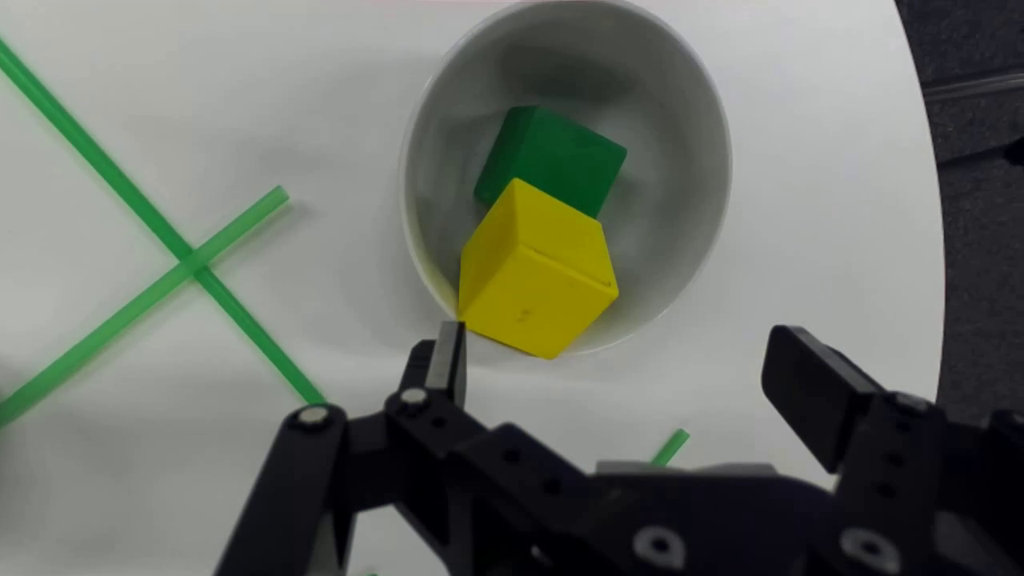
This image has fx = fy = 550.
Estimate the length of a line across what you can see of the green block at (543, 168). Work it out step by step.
Actual span ≈ 6.6 cm
Edges: (492, 146), (607, 197)
Span in pixels = √((607 − 492)² + (197 − 146)²) = 126 px
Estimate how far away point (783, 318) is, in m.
0.392
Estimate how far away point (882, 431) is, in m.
0.099
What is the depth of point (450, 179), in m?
0.290
